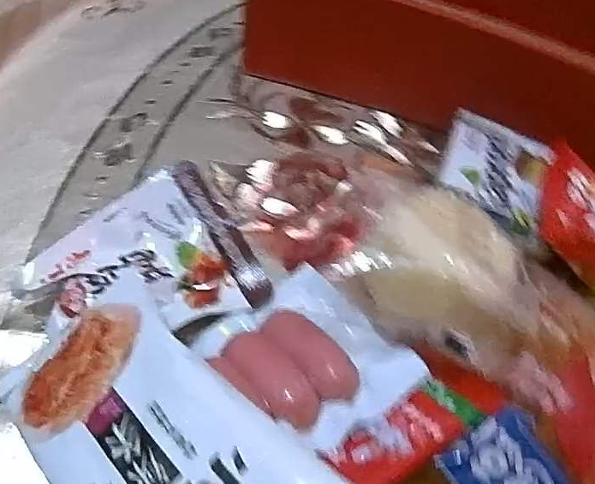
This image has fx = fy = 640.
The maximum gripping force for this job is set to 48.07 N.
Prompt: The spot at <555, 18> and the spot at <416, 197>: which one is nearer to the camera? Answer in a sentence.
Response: Measured from the camera, the closer of the spot at <555, 18> and the spot at <416, 197> is the spot at <416, 197>.

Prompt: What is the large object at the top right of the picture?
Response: It is a red, box-like object with flat sides.

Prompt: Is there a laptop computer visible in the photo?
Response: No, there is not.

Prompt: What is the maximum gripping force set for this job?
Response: 48.07 N.

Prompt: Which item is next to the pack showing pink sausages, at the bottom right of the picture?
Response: A small blue packet.

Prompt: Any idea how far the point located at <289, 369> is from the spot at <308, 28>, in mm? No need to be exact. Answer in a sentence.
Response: The estimated distance from the spot at <308, 28> to the point located at <289, 369> is 186 mm.

